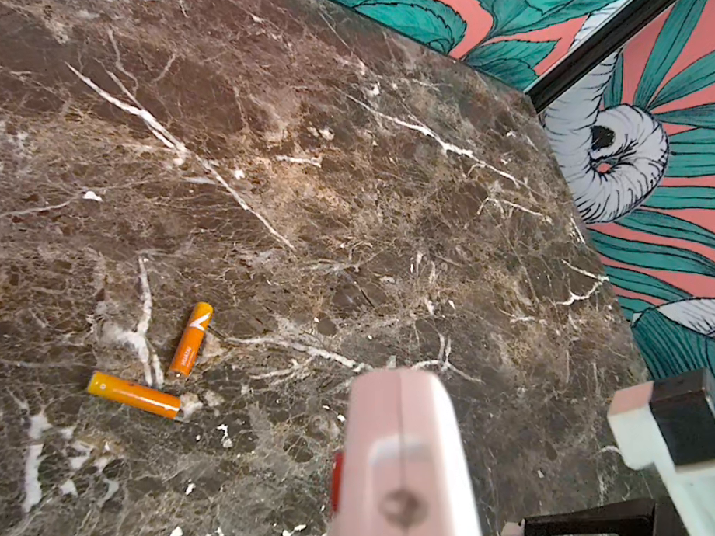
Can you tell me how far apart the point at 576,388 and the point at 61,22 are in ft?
1.724

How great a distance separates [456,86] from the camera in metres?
0.662

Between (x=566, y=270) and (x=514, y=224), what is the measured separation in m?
0.099

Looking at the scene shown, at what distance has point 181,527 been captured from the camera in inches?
10.14

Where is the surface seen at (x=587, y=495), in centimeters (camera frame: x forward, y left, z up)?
(46.5, -21.6, -19.9)

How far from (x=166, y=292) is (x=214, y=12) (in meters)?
0.244

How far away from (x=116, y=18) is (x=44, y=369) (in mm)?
236

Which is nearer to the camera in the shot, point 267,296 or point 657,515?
point 657,515

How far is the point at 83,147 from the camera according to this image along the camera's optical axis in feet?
1.042

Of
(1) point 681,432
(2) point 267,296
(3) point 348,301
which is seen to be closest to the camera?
(1) point 681,432

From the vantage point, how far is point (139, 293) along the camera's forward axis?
29.9 cm

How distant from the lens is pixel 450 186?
553mm

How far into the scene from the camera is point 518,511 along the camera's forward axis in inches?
15.83

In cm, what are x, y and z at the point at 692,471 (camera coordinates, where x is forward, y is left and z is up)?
(22.0, -15.0, -8.5)

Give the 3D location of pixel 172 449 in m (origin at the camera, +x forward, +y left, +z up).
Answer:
(0.272, 0.094, -0.088)

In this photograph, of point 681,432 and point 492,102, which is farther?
point 492,102

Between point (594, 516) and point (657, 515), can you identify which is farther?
point (594, 516)

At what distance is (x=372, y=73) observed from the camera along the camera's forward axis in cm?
55.4

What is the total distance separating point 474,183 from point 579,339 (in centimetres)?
20.6

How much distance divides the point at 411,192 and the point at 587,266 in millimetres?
318

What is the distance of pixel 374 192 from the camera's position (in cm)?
46.7

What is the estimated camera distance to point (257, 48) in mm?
454

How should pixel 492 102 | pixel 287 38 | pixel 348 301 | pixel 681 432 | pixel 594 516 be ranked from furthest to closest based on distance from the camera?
pixel 492 102
pixel 287 38
pixel 348 301
pixel 594 516
pixel 681 432
